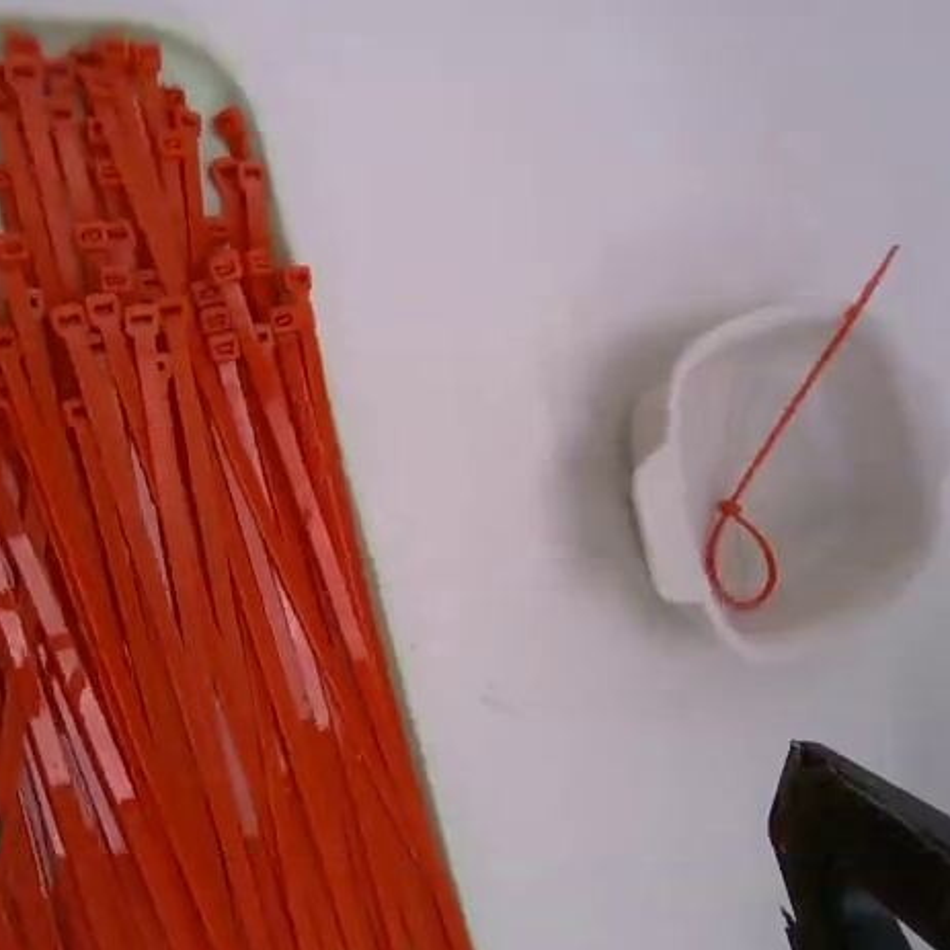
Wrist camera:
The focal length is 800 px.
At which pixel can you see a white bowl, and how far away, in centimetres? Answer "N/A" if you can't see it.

column 669, row 493, 30 centimetres

